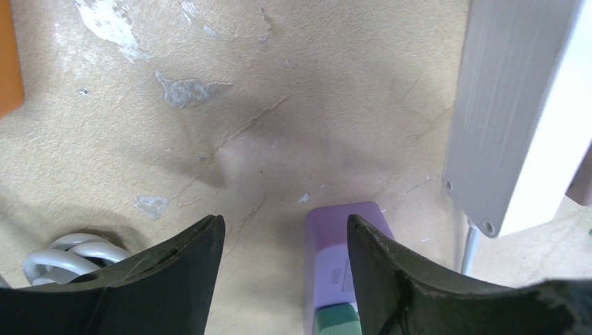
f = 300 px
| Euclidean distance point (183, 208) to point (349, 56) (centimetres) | 12 |
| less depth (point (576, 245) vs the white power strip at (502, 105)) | white power strip at (502, 105) |
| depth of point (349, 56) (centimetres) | 13 |
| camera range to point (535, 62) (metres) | 0.11 |
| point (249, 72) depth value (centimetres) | 13 |
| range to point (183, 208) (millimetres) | 168 |
